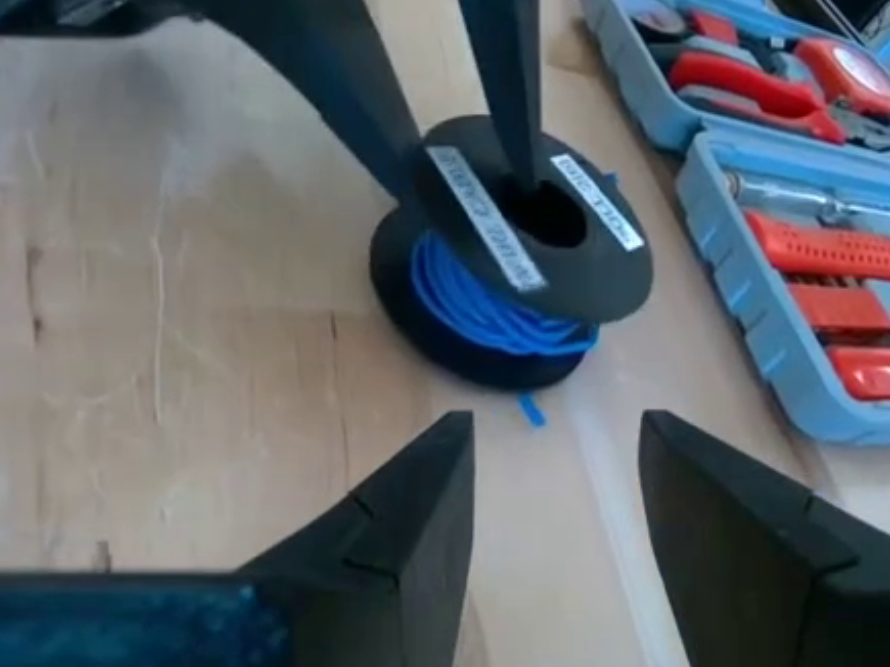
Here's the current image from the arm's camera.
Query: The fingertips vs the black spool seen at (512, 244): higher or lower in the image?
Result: lower
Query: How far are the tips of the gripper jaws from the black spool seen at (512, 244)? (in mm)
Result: 57 mm
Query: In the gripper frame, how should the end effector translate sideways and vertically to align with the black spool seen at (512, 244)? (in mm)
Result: left by 8 mm / up by 22 mm
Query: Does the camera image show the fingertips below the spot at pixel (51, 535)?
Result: no
